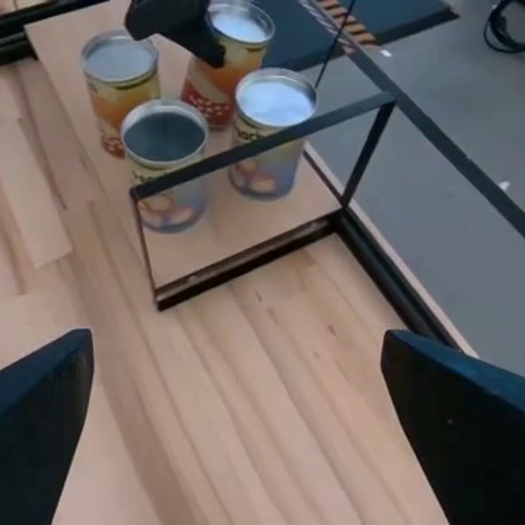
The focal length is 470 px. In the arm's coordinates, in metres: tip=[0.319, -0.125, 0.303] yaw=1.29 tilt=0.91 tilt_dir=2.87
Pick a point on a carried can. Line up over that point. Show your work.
Carried can: at (277, 95)
Going straight down, the gripper lands at: (213, 493)
Gap right in the picture ≈ 0.052 m
Gap up in the picture ≈ 0.285 m
Picture right, in the arm's axes = (cos(yaw), sin(yaw)) = (cos(1.29), sin(1.29)) = (0.277, 0.961)
Picture up, in the arm's axes = (-sin(yaw), cos(yaw)) = (-0.961, 0.277)
Move = gap right × picture right + gap up × picture up = 0.052 × (0.277, 0.961) + 0.285 × (-0.961, 0.277) = (-0.259, 0.129) m
Goal = tip + move = (0.319, -0.125) + (-0.259, 0.129) = (0.060, 0.004) m
Length of the move = √((-0.259)² + 0.129²) = 0.289 m
Lined up to begin with (within 0.02 m)? 0.289 ≥ 0.02, so no
